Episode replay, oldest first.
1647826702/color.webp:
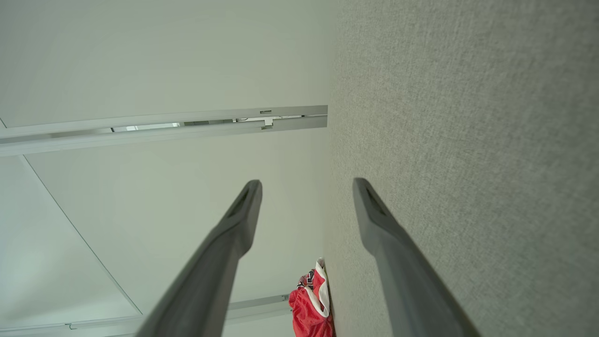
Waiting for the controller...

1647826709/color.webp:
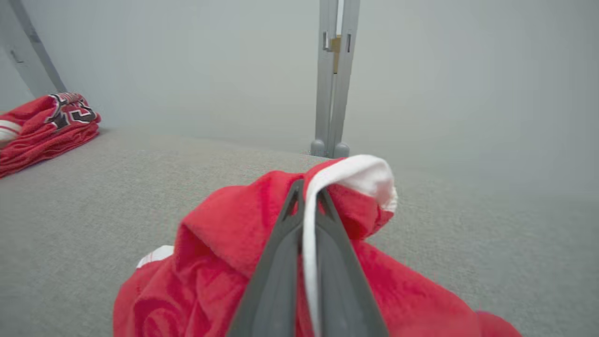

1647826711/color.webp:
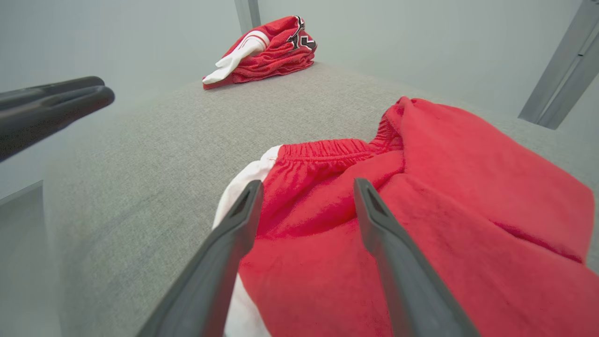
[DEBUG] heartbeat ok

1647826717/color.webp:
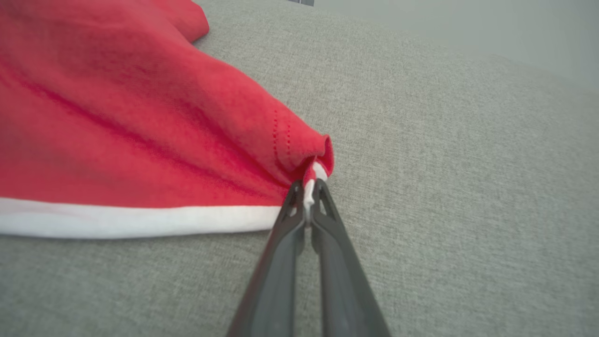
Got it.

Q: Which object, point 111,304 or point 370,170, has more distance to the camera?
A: point 370,170
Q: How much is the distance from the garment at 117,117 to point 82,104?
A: ~19mm
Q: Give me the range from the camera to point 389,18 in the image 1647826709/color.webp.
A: ~453mm
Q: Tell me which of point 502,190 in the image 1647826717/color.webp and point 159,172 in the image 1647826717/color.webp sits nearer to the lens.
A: point 159,172 in the image 1647826717/color.webp
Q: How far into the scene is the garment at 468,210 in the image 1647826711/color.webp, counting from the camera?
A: ~101mm
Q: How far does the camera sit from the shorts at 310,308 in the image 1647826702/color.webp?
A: ~546mm
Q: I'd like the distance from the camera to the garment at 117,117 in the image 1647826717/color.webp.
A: ~107mm
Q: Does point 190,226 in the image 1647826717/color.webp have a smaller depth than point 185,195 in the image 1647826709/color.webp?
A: yes
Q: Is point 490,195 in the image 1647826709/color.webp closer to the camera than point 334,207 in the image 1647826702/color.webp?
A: yes
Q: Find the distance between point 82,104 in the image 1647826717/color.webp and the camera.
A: ~107mm
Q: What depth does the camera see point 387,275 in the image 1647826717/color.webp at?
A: ~103mm
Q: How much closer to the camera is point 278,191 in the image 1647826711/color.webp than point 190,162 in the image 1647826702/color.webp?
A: 577mm
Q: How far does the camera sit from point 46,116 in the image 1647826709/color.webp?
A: ~333mm
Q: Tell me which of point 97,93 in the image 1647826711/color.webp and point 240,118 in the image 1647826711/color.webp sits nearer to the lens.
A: point 97,93 in the image 1647826711/color.webp
